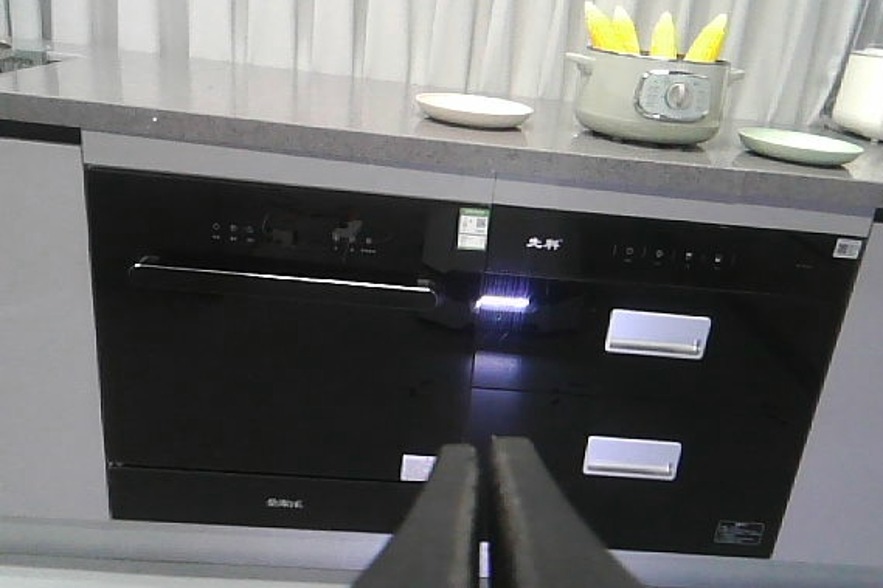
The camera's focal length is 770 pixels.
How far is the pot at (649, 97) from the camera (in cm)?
122.1
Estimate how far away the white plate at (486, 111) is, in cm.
122.9
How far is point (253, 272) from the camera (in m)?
1.179
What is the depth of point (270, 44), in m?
1.662
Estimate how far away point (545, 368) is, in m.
1.271
